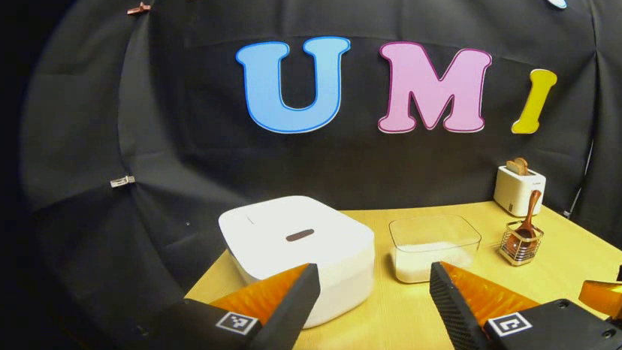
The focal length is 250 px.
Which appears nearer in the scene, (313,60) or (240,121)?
(313,60)

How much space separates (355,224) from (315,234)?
0.07 m

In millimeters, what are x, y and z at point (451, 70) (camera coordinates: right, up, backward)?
(383, 343, -543)

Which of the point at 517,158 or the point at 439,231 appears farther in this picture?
the point at 517,158

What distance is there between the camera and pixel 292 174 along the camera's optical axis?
79.5 centimetres

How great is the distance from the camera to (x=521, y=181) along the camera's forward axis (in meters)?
0.55

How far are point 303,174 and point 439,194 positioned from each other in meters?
0.48

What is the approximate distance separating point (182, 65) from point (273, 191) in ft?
1.95

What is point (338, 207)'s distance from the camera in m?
0.85

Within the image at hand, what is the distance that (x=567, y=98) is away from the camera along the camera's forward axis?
45.2 cm

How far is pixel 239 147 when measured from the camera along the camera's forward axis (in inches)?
30.07

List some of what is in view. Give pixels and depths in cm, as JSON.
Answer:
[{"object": "wooden table", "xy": [384, 342], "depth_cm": 30.8}]

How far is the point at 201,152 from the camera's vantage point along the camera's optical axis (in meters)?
0.79

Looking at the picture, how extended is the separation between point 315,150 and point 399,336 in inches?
23.64

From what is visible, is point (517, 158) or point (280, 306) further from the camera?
point (517, 158)

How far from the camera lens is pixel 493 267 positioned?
0.42 meters

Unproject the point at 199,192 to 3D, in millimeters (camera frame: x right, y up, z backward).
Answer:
(-431, -79, -853)

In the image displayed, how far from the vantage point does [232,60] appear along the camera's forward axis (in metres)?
0.63
